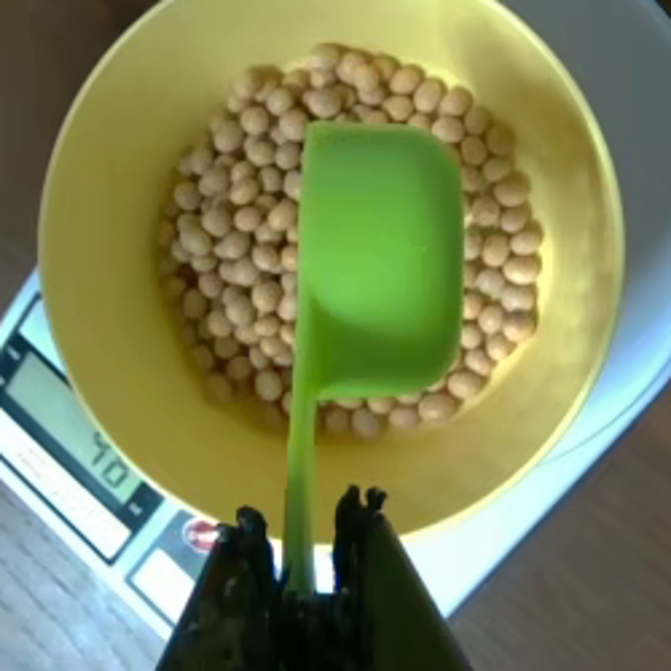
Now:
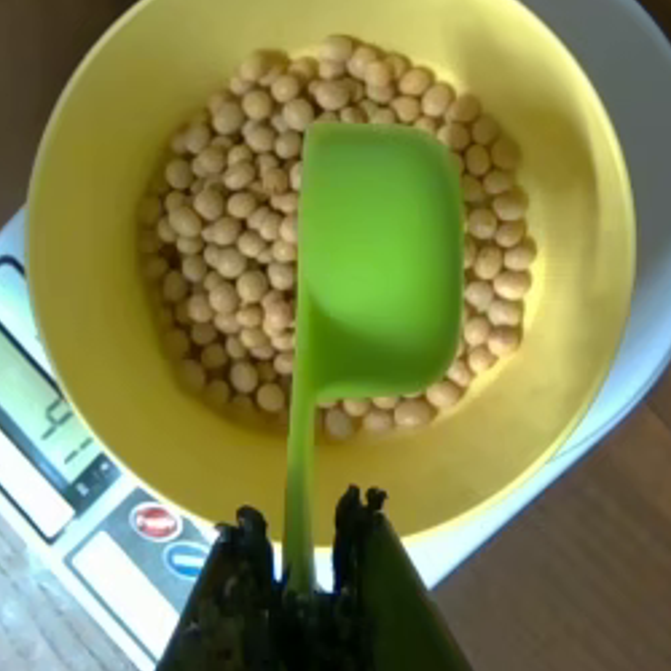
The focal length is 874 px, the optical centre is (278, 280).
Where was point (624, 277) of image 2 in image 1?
[618, 253]
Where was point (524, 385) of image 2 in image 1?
[543, 368]
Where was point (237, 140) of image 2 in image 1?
[239, 157]
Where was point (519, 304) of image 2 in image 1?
[531, 288]
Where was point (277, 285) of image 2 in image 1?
[289, 292]
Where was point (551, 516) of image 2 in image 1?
[601, 500]
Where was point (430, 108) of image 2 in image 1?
[422, 105]
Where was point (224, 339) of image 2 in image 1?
[246, 351]
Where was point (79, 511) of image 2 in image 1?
[134, 530]
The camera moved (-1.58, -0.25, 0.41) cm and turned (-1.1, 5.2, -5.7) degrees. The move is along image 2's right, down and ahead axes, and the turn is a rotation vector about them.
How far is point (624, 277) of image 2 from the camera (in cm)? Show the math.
In image 1: (618, 253)
Lens distortion: small
Without the rotation = (618, 253) rotated by (1.1, -5.2, 5.7) degrees = (532, 266)
Disparity in x = 532 - 624 = -92 px
Pixels from centre = 532 - 278 = 254 px
Depth = (focal length * move right - pixels from centre * move ahead) / disparity = (874 * (-1.58) - 254 * 0.41) / (-92) = (-1380.92 - 104.14) / (-92) = -1485.06 / (-92) = 16.1 cm
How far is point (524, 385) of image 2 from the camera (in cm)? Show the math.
In image 1: (543, 368)
Lens distortion: small
Without the rotation = (543, 368) rotated by (1.1, -5.2, 5.7) degrees = (449, 371)
Disparity in x = 449 - 524 = -75 px
Pixels from centre = 449 - 278 = 171 px
Depth = (focal length * move right - pixels from centre * move ahead) / disparity = (874 * (-1.58) - 171 * 0.41) / (-75) = (-1380.92 - 70.11) / (-75) = -1451.03 / (-75) = 19.3 cm
